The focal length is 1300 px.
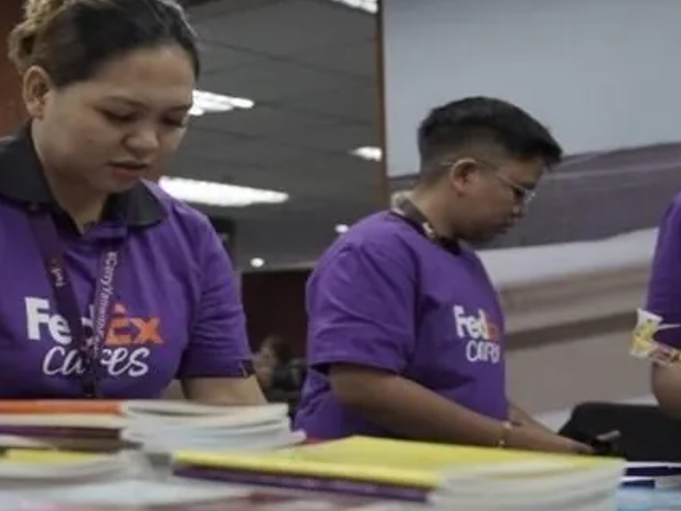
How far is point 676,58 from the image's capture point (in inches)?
164

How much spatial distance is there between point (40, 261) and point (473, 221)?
107cm

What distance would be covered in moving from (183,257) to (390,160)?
3.08m

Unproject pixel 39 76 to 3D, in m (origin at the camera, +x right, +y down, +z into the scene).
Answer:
(-0.38, -0.23, 1.62)

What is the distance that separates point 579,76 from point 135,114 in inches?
119

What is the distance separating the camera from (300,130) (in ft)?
27.8

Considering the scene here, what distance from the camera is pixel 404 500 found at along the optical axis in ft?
2.51

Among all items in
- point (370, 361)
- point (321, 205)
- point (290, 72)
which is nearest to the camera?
point (370, 361)

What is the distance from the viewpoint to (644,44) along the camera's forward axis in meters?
4.24

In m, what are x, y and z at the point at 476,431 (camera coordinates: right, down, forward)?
(0.22, 0.29, 2.20)

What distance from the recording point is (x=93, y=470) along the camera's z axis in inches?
31.1

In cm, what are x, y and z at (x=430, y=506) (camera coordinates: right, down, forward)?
(5, 14, 76)

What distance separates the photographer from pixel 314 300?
2317 millimetres

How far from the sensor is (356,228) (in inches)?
91.0

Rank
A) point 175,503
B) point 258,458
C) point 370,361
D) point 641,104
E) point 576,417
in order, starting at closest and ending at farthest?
point 175,503
point 258,458
point 370,361
point 576,417
point 641,104

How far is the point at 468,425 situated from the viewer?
2.19m

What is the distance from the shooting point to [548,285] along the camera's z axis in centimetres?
443

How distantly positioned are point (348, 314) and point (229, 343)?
504mm

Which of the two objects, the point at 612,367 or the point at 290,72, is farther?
the point at 290,72

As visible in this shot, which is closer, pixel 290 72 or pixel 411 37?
pixel 411 37

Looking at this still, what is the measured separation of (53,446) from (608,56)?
3.62 m

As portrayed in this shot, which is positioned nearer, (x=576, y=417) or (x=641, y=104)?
(x=576, y=417)

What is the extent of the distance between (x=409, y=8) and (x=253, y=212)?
8.06 meters
